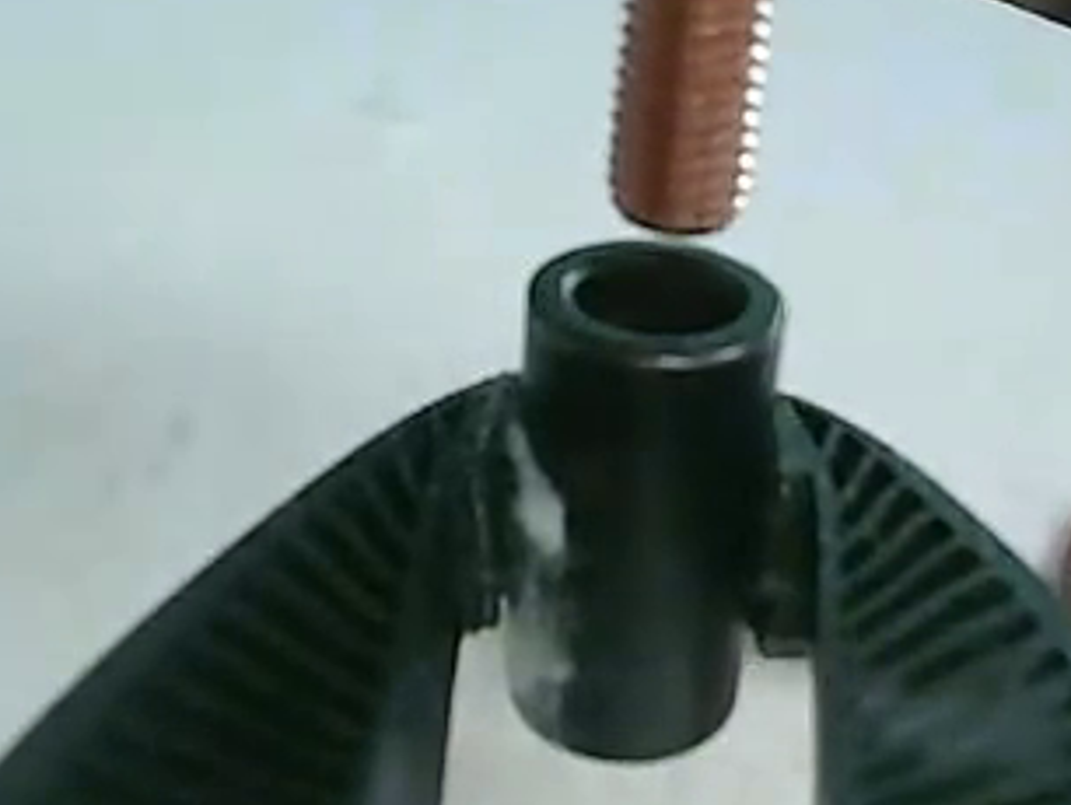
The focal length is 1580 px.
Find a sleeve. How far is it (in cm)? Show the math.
Position in the image: (649, 561)
Opposite edges: (512, 494), (774, 510)
Span in pixels = √((774 − 512)² + (510 − 494)²) = 262 px
Physical span ≈ 2.0 cm
Depth = focal length × physical span ÷ span in pixels = 1580 × 2.0 ÷ 262 = 12.1 cm
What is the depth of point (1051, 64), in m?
0.48
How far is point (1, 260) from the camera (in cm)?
35.3
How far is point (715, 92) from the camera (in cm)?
11.1
